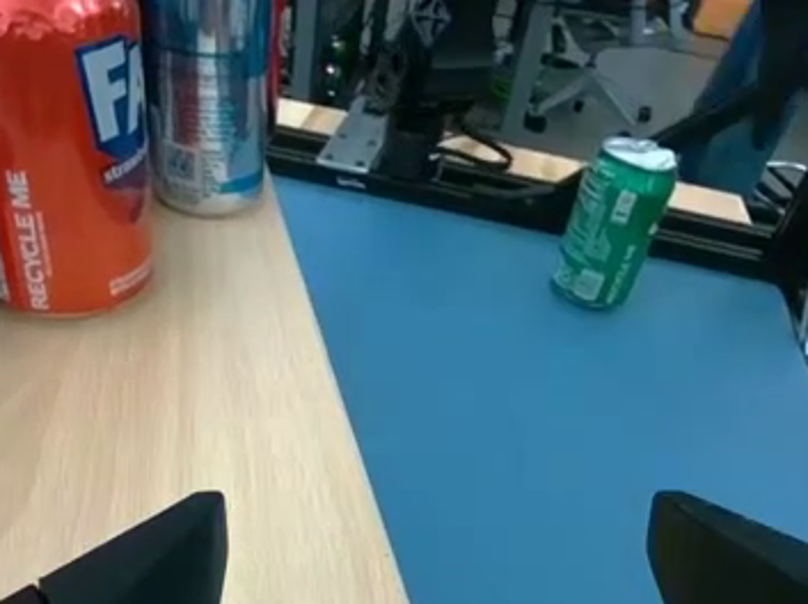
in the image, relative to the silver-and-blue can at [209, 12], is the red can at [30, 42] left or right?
left

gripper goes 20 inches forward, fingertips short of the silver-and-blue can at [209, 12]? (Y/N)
N

